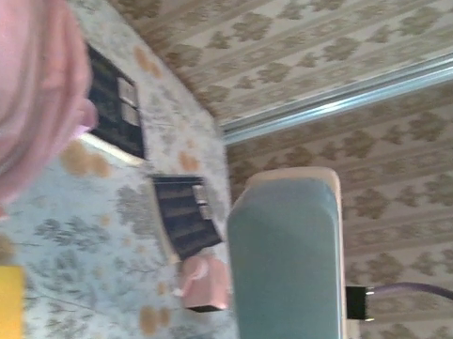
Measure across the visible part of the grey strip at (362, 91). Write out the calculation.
True span ≈ 5.2 cm
Endpoints: (360, 82), (367, 105)
Span in the image = √((367 − 360)² + (105 − 82)²) = 24 px
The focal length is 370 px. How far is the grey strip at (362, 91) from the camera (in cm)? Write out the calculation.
Depth = focal length × true span ÷ span in the image = 370 × 5.2 ÷ 24 = 80.2 cm
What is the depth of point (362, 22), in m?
0.646
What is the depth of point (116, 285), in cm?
42.6
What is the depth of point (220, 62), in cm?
71.8
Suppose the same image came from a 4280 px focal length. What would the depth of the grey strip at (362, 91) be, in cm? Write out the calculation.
Depth = focal length × true span ÷ span in the image = 4280 × 5.2 ÷ 24 = 927.3 cm
